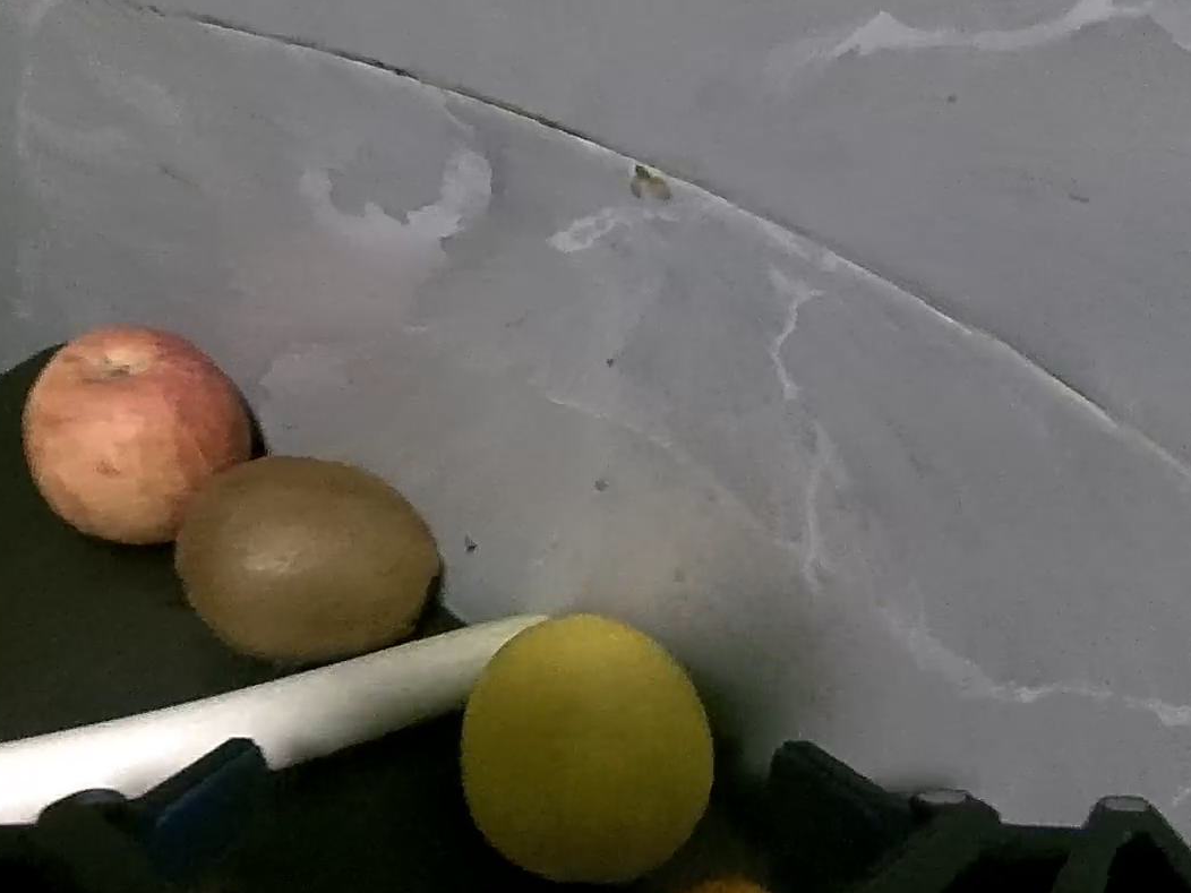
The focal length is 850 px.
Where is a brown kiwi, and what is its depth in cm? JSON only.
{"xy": [307, 555], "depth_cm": 19.3}
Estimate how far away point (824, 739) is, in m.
0.18
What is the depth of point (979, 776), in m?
0.16
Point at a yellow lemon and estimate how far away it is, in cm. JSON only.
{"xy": [584, 747], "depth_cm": 16.5}
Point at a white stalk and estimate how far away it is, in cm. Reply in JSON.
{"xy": [92, 758], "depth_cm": 17.1}
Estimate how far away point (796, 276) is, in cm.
12.5
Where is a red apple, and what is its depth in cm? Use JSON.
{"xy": [134, 432], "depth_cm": 20.4}
